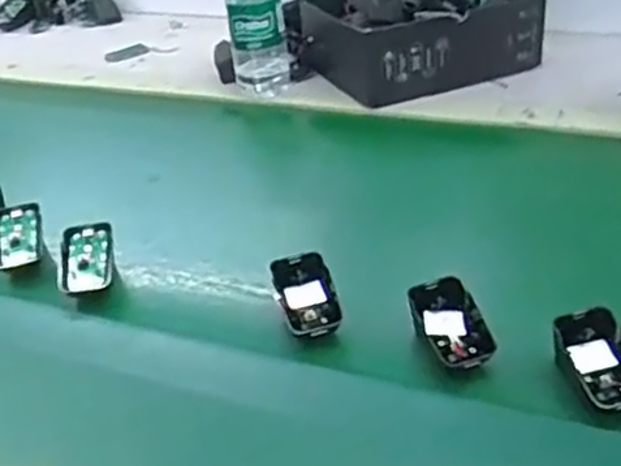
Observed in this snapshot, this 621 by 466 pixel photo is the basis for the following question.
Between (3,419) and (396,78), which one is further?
(396,78)

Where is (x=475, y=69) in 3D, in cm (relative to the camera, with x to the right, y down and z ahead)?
(19.5, -19.3, 92.4)

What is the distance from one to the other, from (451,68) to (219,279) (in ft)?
1.353

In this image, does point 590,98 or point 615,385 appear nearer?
point 615,385

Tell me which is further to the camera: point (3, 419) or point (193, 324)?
point (193, 324)

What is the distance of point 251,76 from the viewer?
3.144 ft

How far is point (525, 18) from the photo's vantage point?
0.927 m

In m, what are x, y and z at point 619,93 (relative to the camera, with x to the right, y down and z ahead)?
(0.337, -0.153, 0.863)

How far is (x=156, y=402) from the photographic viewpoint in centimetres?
55.1

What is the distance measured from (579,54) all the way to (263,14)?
1.204ft

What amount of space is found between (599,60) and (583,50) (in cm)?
2.9

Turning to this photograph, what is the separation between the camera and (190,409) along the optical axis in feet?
1.785

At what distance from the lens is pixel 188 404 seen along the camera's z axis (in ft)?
1.794

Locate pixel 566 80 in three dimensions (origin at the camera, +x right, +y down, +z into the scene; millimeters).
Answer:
(302, -181, 929)

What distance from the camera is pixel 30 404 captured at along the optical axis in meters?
0.556

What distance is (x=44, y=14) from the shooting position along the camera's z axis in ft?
4.162

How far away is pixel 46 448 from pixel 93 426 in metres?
0.034

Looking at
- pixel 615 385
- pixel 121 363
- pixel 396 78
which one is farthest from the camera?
pixel 396 78

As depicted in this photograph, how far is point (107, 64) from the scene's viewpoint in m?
1.096

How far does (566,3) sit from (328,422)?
2.032 ft

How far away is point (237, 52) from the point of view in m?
0.926

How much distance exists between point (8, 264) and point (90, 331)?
13.0cm

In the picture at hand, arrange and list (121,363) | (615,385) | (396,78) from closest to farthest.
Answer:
1. (615,385)
2. (121,363)
3. (396,78)
